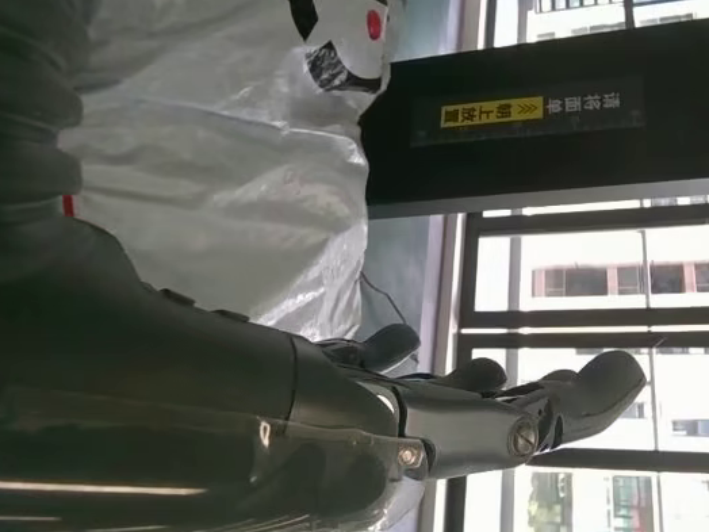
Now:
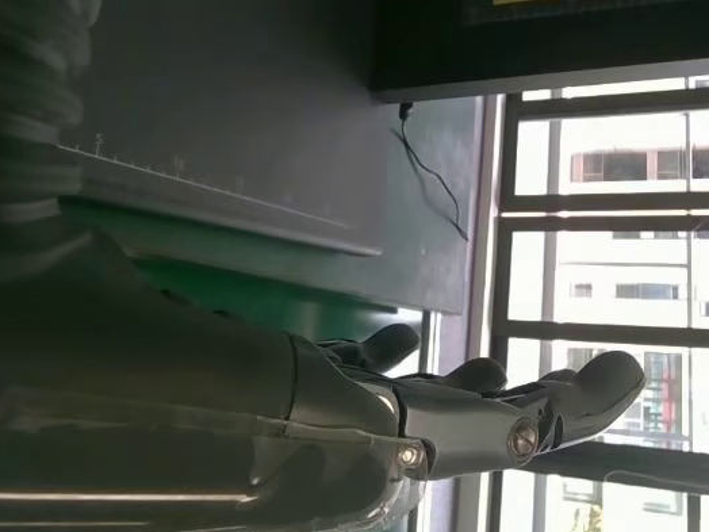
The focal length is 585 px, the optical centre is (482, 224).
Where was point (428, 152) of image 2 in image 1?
[377, 271]
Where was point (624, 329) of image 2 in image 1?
[590, 452]
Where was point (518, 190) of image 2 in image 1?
[479, 305]
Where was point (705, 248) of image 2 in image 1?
[668, 364]
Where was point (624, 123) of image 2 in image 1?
[583, 240]
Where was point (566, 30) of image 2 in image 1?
[512, 153]
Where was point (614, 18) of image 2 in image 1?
[559, 142]
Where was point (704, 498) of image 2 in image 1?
out of view
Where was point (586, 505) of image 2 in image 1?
out of view
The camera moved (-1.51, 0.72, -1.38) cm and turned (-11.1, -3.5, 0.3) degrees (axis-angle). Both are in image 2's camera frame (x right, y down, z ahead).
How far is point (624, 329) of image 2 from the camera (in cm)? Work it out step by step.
Match in image 1: (590, 452)
Lens distortion: small
Corrected for the turn = (590, 452) rotated by (11.1, 3.5, -0.3) degrees = (622, 331)
Disparity in x = 622 - 624 = -2 px, too small to triangulate
Depth: about 282.4 cm
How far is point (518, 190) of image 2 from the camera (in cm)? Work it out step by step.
Match in image 1: (479, 305)
Lens distortion: small
Corrected for the turn = (479, 305) rotated by (11.1, 3.5, -0.3) degrees = (515, 191)
Disparity in x = 515 - 518 = -3 px, too small to triangulate
Depth: about 311.2 cm
